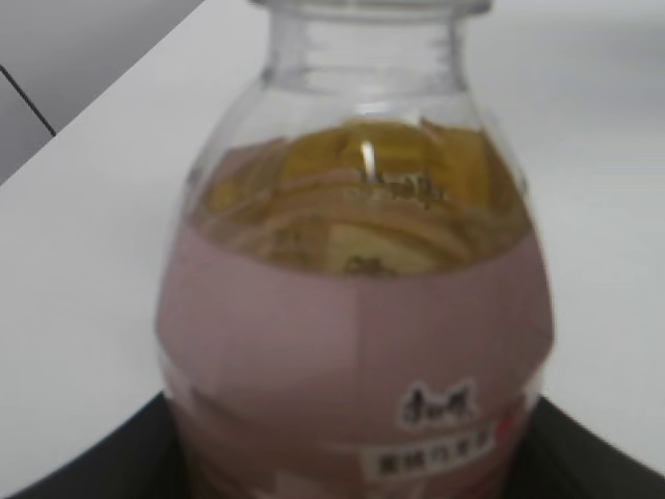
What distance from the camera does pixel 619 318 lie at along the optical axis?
0.740 ft

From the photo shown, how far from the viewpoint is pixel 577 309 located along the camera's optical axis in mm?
233

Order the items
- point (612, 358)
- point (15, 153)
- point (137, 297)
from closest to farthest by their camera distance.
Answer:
1. point (612, 358)
2. point (137, 297)
3. point (15, 153)

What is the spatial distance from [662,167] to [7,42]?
525 mm

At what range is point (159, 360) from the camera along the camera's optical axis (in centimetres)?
25.4

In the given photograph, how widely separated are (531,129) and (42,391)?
0.311 metres

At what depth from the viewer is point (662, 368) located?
208 millimetres

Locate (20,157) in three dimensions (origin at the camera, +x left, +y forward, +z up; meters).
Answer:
(0.299, 0.495, 0.072)

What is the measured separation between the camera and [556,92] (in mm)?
338

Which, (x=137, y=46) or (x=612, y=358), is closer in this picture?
(x=612, y=358)

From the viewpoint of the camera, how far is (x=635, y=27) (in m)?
0.363

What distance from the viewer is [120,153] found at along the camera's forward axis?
0.381 metres

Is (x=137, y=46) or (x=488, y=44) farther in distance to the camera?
(x=137, y=46)

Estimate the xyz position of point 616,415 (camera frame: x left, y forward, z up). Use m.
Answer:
(-0.111, 0.201, -0.071)

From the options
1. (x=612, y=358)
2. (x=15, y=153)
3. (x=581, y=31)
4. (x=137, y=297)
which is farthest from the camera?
(x=15, y=153)

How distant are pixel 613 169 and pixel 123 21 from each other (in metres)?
0.509

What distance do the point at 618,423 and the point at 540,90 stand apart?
22.3 centimetres

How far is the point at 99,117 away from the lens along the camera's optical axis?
1.386 feet

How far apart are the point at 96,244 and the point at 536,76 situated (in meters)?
0.311

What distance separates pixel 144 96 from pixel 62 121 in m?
0.149

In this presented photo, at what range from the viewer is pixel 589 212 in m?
0.267

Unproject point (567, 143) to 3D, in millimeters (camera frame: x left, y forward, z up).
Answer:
(-139, 304, 52)

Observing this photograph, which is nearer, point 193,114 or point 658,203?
point 658,203
